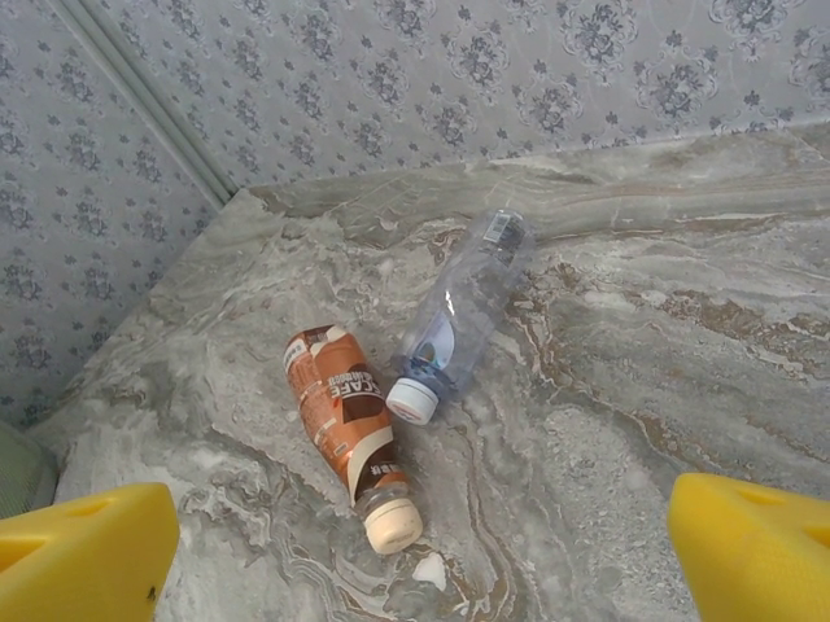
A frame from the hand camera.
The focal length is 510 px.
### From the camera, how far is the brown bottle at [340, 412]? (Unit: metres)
~0.327 metres

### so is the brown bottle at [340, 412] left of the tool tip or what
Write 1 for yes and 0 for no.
1

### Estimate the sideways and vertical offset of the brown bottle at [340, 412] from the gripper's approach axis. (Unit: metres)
left: 0.049 metres; down: 0.126 metres

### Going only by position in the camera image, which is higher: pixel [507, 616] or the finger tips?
the finger tips

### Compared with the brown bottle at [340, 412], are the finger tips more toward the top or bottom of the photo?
bottom

